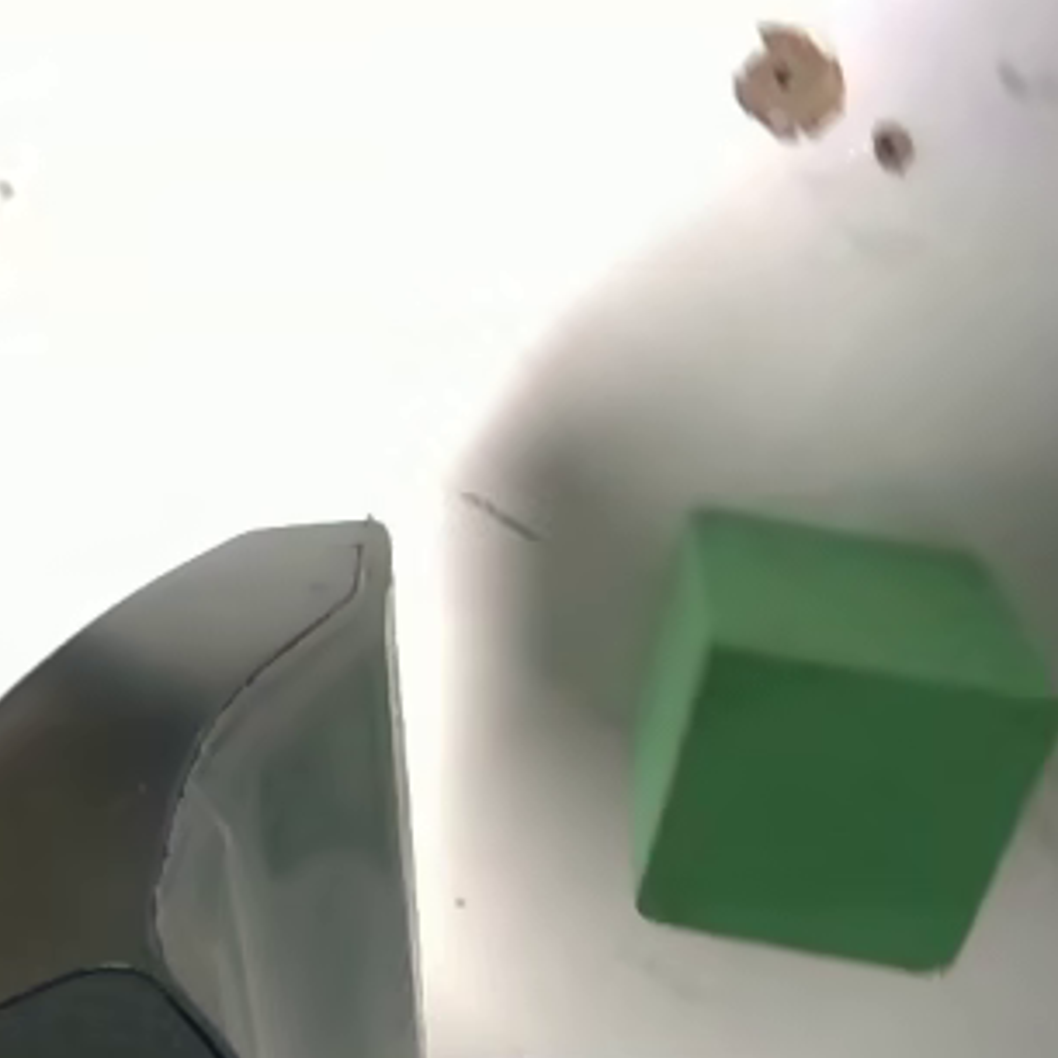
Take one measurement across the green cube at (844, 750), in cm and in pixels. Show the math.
Actual span ≈ 5.3 cm
Opposite edges: (808, 949), (883, 544)
Span in pixels = √((883 − 808)² + (949 − 544)²) = 412 px
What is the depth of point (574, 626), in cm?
19.4
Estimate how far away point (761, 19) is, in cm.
15.4
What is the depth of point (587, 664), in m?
0.197
